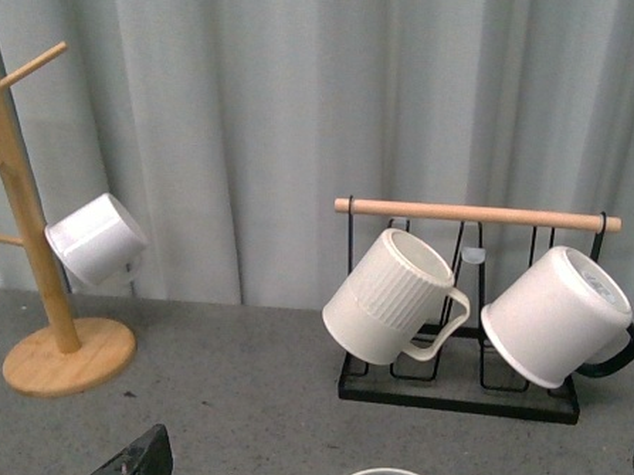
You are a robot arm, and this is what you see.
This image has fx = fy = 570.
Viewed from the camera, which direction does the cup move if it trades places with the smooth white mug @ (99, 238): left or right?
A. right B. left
B.
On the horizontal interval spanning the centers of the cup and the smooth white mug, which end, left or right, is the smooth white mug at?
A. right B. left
B.
